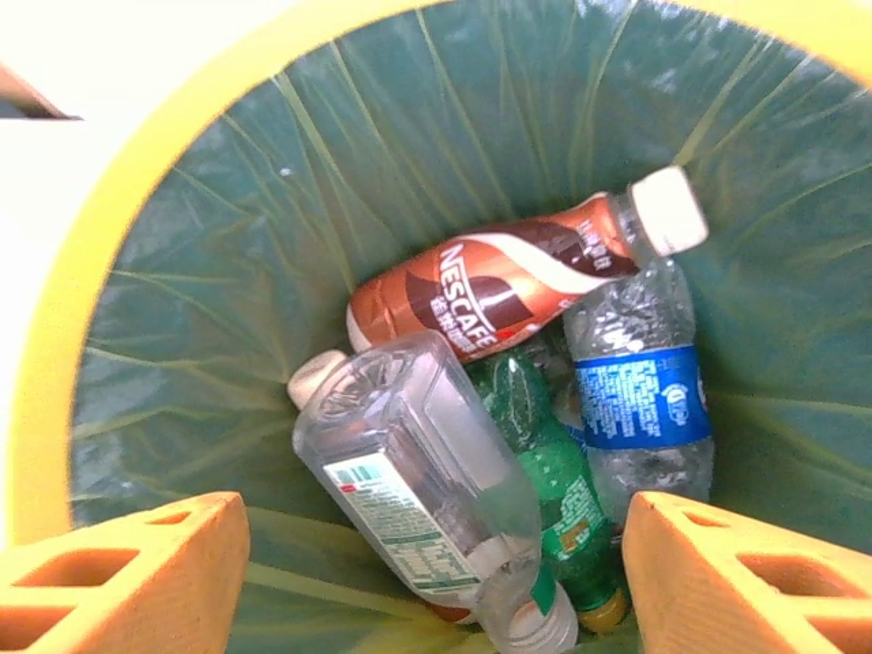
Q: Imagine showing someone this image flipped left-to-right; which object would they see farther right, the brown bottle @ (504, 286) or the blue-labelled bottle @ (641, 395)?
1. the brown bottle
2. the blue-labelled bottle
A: 1
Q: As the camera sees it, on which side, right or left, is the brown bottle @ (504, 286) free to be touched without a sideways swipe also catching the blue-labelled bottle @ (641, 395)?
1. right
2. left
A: 2
